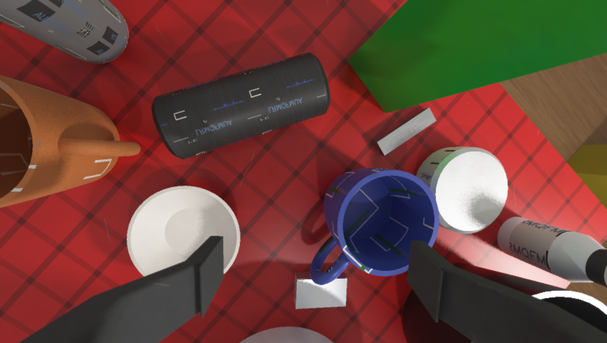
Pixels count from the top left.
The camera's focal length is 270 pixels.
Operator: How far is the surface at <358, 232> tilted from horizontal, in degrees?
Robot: Roughly 0°
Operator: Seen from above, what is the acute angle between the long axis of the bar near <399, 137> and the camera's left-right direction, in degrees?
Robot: Roughly 33°
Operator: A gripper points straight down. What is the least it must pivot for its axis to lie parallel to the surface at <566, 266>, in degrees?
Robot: Roughly 28°
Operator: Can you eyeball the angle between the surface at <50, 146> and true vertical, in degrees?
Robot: Roughly 1°
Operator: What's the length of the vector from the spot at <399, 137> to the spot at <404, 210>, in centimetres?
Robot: Roughly 7 centimetres
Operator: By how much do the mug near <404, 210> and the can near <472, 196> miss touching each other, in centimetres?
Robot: Roughly 2 centimetres
